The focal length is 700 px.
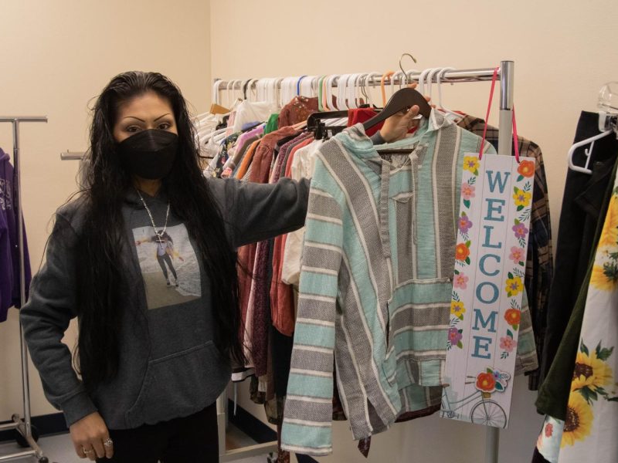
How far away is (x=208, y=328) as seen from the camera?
5.50ft

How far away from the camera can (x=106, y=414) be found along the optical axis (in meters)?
1.60

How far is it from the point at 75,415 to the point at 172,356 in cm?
24

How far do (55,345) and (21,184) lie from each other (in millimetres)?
2106

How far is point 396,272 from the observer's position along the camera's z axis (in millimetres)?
1626

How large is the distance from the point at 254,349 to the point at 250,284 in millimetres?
200

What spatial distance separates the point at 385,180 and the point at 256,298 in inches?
27.7

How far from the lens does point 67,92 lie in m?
3.64

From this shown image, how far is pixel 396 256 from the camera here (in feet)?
5.33

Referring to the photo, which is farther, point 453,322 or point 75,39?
point 75,39

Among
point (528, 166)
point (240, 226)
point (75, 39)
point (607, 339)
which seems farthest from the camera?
point (75, 39)

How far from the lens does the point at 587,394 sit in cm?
119

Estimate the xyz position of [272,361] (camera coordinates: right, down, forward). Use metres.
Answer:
(-0.11, 0.40, 2.14)

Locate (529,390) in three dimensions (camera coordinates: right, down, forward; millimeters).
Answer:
(595, 428, 1889)

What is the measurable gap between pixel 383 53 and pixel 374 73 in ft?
1.92

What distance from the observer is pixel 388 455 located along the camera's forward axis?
2.61 metres

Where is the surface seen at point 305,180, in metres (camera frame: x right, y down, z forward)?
(-0.01, -0.13, 1.78)

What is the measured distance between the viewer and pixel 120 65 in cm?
377

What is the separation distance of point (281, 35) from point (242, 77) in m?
0.50

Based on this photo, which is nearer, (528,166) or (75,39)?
(528,166)

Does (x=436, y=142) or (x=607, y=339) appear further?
(x=436, y=142)

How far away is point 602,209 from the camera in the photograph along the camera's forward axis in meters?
1.23

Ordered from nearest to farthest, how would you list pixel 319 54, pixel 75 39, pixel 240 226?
pixel 240 226 < pixel 319 54 < pixel 75 39
